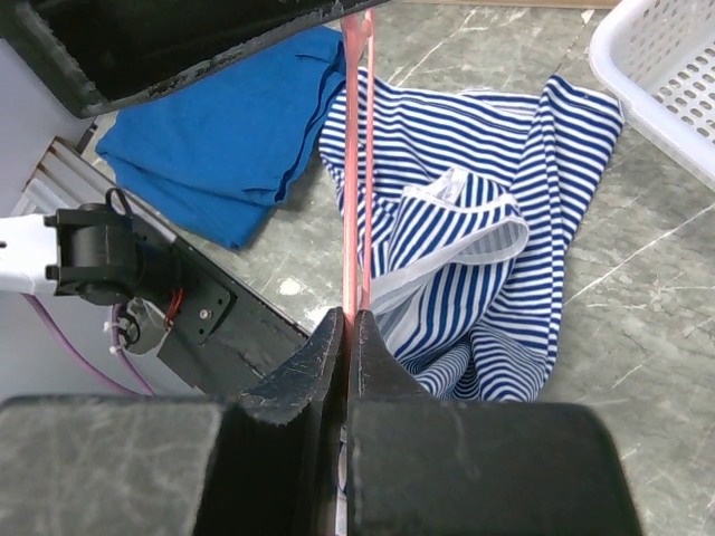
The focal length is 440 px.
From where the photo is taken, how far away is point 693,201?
0.372 metres

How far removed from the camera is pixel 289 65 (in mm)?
485

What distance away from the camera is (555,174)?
0.392 m

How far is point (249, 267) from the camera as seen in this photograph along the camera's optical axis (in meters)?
0.497

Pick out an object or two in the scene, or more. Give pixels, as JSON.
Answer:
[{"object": "hanger wire", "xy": [355, 168]}]

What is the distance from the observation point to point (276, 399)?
7.5 cm

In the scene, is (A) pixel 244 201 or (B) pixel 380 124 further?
(A) pixel 244 201

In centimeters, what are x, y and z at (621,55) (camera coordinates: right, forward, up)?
(19.4, 33.0, 16.0)

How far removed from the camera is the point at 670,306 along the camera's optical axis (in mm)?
366

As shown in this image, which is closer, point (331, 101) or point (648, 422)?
point (648, 422)

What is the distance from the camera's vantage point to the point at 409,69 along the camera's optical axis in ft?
1.553

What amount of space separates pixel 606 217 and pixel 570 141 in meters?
0.076

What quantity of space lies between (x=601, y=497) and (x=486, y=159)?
427mm

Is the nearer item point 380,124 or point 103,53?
point 103,53

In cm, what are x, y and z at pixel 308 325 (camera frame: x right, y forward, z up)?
(-6.0, 46.4, -6.3)

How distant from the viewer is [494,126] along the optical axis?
1.411 ft

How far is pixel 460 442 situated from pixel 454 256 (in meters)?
0.342

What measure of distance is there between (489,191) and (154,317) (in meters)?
0.409
